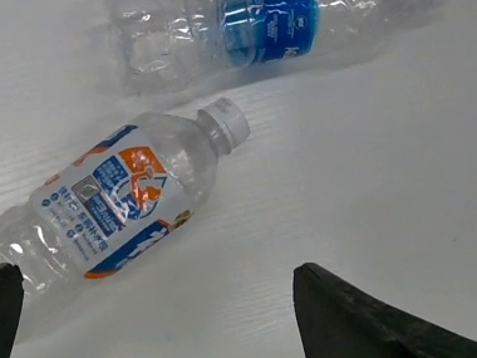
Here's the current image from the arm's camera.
the labelled bottle located at (141, 184) along-axis distance ahead of gripper:
0.097 metres
the blue label located at (269, 27) sideways correction:
right 0.059 metres
the blue-white-labelled bottle located at (186, 30) lateral offset from the fingertips:
right 0.012 metres
TCP lateral offset to the labelled bottle located at (141, 184):
left 0.013 metres
